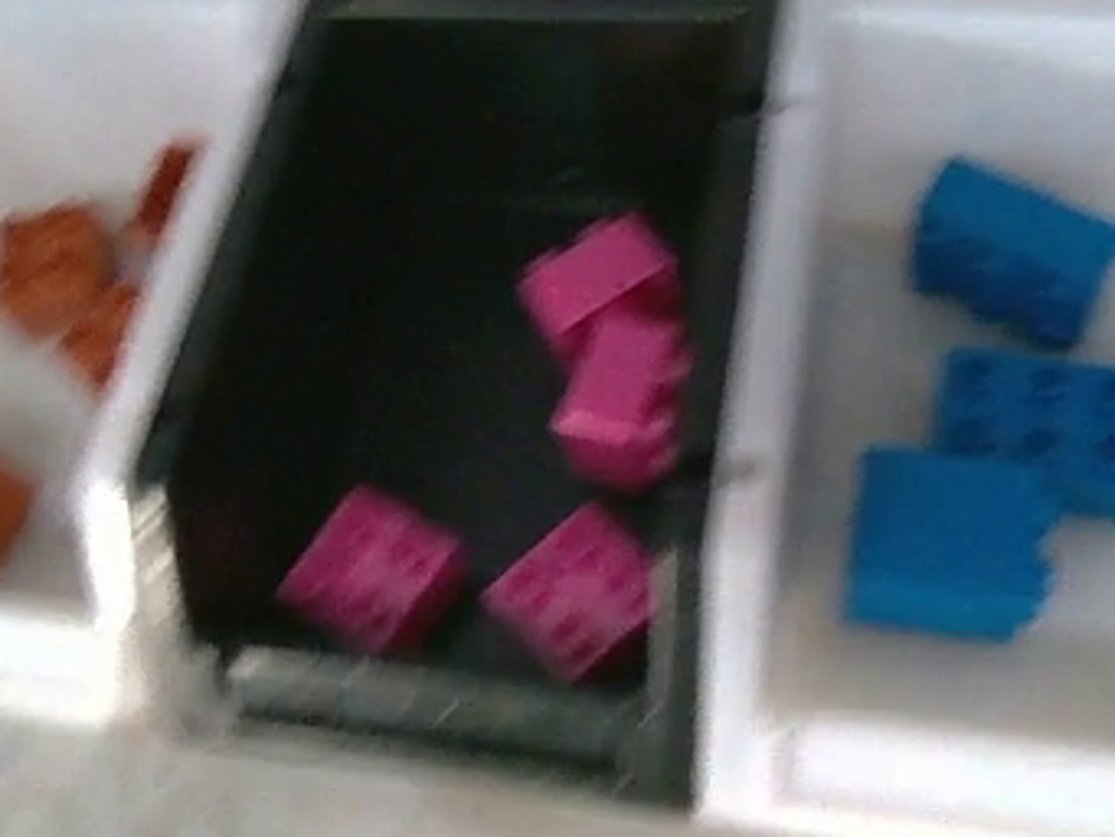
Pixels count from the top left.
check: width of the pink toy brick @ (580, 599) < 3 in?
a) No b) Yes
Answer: b
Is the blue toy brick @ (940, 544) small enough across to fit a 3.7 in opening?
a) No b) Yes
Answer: b
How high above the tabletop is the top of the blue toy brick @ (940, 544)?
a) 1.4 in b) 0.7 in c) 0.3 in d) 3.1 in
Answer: a
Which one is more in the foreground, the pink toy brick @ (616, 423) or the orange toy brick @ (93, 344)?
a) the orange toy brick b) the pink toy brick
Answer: b
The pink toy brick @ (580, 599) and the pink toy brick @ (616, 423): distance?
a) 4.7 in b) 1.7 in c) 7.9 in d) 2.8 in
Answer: b
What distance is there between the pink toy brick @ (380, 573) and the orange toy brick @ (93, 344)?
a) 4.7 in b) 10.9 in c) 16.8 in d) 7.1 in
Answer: a
